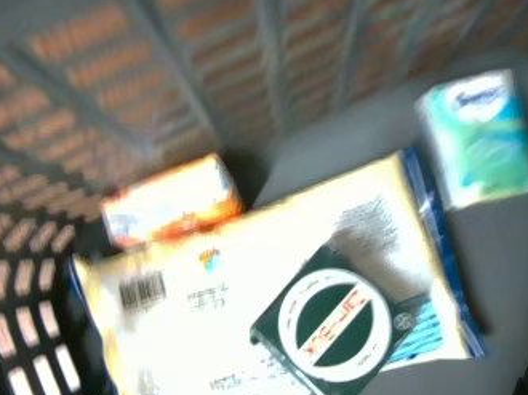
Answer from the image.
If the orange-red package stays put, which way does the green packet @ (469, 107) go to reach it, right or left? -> left
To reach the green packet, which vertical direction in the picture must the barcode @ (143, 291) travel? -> up
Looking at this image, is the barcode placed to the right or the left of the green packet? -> left
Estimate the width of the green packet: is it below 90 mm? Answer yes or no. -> yes
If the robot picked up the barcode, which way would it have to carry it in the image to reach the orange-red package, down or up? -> up
